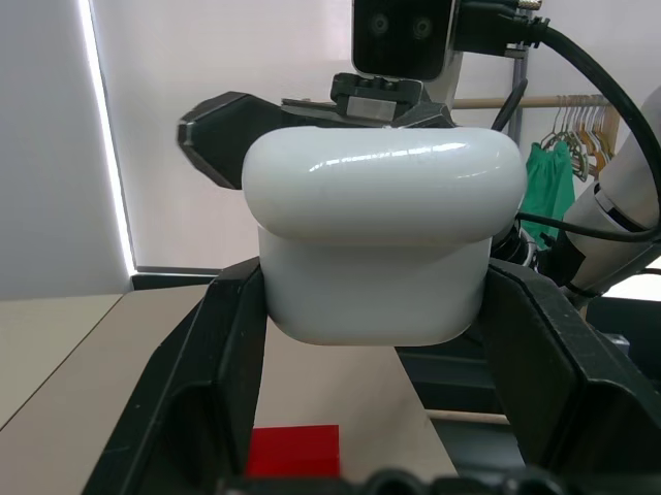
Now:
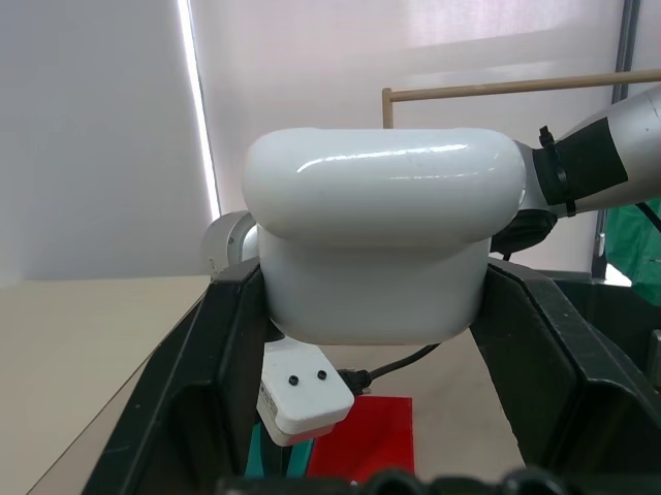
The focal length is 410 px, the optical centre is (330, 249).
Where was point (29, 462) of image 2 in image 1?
out of view
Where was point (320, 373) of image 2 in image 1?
hidden
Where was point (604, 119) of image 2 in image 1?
hidden
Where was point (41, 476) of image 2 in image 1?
out of view
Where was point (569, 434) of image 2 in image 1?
on the gripper
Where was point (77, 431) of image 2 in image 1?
out of view
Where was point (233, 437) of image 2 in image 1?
on the gripper
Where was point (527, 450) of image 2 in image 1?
on the gripper
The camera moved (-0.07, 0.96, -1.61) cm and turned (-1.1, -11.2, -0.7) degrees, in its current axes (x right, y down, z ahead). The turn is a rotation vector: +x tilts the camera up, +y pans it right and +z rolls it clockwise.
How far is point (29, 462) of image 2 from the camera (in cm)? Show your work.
Same point in image 1: out of view, so can't triangulate
Estimated depth: about 33.4 cm
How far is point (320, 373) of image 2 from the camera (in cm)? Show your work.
Same point in image 1: hidden, so can't triangulate
Estimated depth: about 22.1 cm
